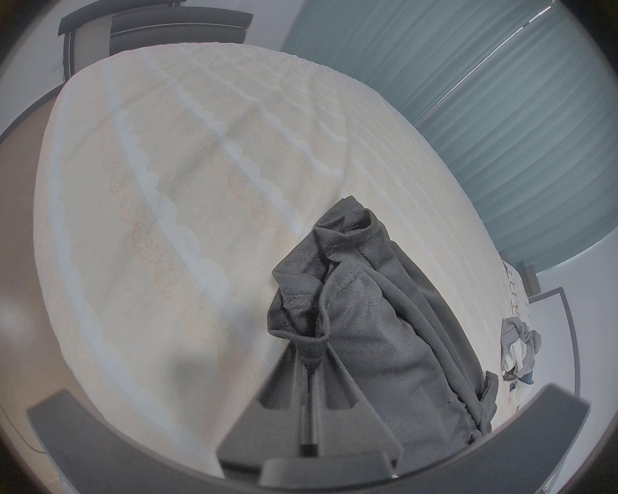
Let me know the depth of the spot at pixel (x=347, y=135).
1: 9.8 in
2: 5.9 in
1
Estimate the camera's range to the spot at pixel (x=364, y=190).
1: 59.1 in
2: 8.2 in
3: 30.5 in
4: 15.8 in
2
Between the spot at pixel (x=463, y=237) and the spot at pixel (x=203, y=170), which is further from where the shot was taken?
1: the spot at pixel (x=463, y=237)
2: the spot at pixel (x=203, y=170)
1
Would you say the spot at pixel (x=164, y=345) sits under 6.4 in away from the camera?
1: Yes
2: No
1
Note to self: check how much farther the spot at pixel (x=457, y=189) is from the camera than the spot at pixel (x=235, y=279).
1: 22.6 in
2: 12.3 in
1
